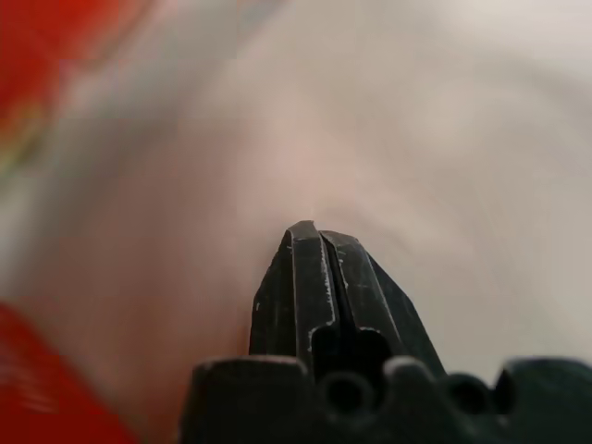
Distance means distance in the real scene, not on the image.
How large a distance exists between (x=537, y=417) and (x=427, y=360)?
1.6 cm

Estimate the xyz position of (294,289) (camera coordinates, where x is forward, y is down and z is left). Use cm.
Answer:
(6.6, 1.2, -0.1)

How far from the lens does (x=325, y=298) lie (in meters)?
0.064

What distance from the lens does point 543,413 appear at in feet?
0.153

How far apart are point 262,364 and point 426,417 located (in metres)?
0.023

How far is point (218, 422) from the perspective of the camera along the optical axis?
0.046m

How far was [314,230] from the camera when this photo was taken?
84 mm

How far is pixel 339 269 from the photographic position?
72 millimetres

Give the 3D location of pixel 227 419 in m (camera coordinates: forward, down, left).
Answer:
(0.046, 0.025, 0.008)

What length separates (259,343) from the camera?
0.061m

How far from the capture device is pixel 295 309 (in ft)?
0.204

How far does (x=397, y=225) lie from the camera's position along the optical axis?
0.107m

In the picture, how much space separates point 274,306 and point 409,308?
2.5 centimetres

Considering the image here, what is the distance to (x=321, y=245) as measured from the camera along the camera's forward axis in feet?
0.248

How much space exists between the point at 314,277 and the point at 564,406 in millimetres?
40

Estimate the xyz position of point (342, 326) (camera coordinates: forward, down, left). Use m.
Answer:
(0.063, 0.018, -0.009)

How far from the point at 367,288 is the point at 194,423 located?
0.037 m
